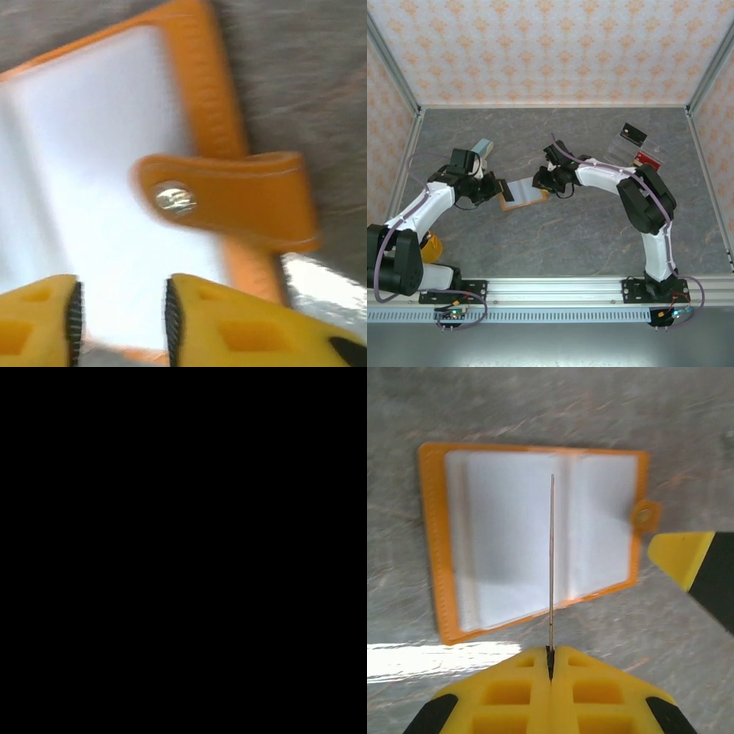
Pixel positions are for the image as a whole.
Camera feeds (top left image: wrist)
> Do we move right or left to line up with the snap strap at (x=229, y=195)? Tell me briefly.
The lateral correction needed for the snap strap at (x=229, y=195) is to the right.
